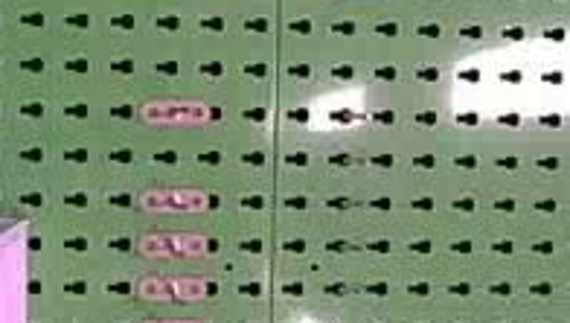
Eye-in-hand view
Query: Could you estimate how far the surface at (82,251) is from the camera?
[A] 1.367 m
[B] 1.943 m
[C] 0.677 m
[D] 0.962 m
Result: [C]
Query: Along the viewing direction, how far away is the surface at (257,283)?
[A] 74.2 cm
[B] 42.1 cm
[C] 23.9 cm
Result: [A]
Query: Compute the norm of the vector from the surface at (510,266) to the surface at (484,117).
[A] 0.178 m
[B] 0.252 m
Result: [A]
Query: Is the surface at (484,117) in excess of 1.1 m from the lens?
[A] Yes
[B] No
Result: [B]
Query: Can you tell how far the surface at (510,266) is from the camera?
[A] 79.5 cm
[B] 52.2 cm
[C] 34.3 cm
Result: [A]
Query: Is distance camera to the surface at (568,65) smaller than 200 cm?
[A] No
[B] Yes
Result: [B]
